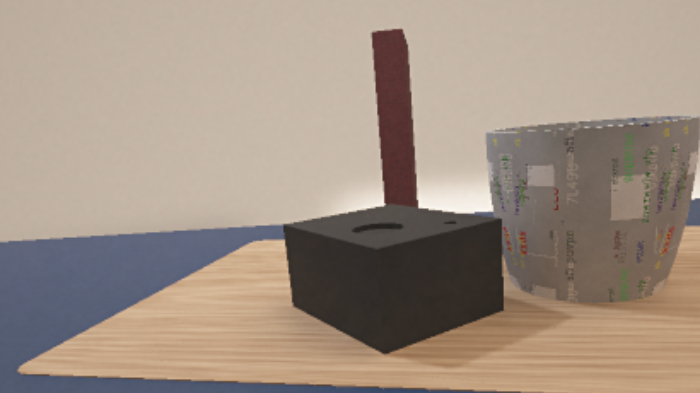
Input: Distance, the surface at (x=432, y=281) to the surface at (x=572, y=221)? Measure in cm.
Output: 10 cm
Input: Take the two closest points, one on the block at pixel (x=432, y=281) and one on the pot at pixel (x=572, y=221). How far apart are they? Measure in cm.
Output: 2 cm
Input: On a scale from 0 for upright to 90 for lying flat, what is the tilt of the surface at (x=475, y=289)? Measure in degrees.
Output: 0°
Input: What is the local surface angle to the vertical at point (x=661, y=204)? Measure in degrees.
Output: 7°
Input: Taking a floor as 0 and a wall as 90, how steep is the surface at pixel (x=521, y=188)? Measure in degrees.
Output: 85°
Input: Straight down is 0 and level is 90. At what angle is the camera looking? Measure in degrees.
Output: 82°
